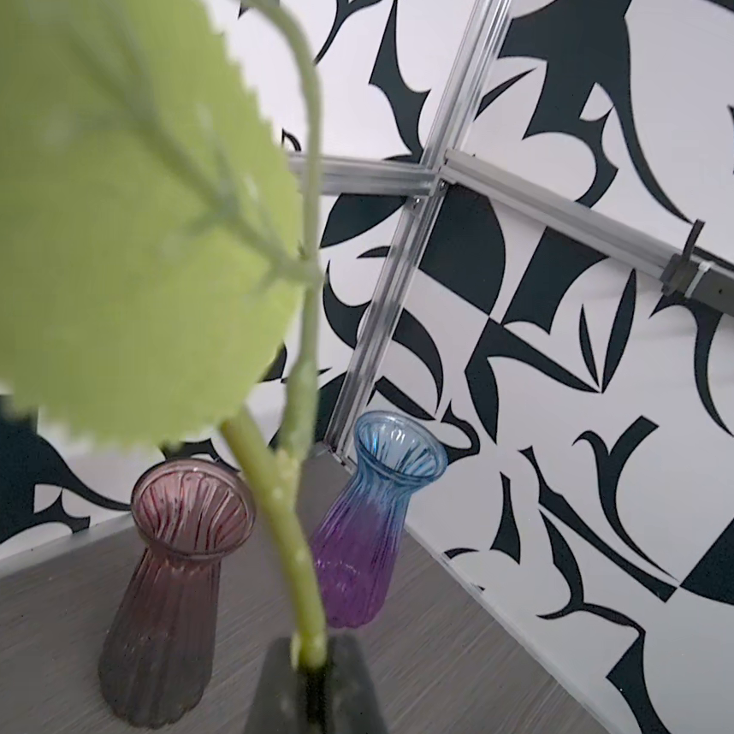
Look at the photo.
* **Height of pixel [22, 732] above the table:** 0 in
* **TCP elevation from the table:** 18 in
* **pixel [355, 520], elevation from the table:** 5 in
